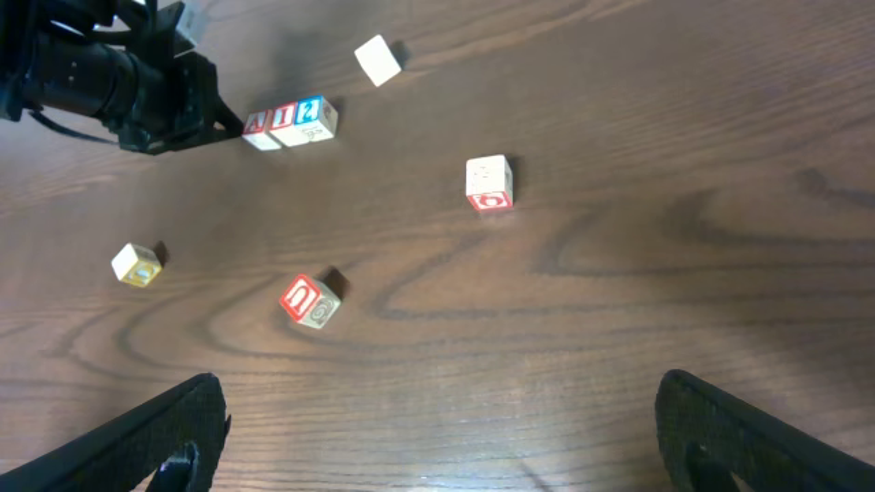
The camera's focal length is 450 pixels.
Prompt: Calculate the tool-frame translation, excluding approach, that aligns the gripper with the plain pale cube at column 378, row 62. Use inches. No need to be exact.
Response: Left: 2 in, up: 2 in.

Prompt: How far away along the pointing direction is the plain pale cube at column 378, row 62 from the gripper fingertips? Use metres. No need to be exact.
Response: 0.39 m.

